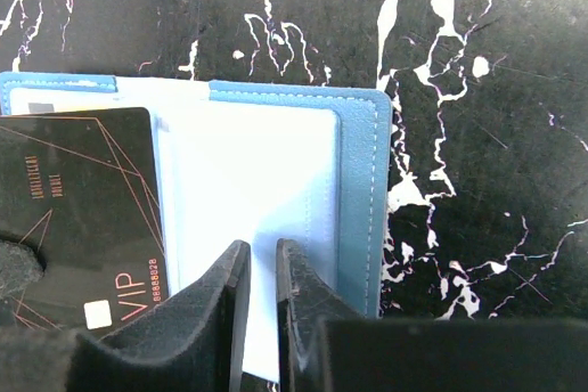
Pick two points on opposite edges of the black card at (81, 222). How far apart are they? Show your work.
Real span ≈ 5.2 cm
Opposite edges: (6, 230), (158, 215)
Span in the image = √((158 − 6)² + (230 − 215)²) = 153 px
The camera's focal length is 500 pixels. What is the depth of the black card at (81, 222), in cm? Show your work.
Distance = focal length × real span / span in the image = 500 × 5.2 / 153 = 17.0 cm
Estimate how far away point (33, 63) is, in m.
0.208
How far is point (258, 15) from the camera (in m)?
0.147
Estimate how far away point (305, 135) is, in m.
0.141
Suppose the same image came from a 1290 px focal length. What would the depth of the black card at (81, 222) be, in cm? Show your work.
Distance = focal length × real span / span in the image = 1290 × 5.2 / 153 = 43.8 cm
